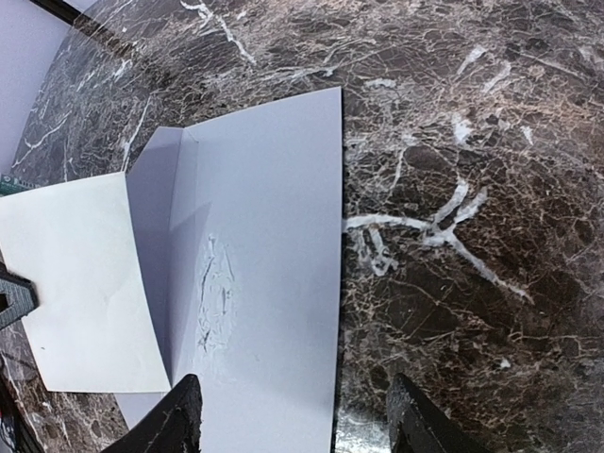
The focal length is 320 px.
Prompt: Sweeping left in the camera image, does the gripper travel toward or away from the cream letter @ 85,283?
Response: toward

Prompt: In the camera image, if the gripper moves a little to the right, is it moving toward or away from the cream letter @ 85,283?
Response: away from

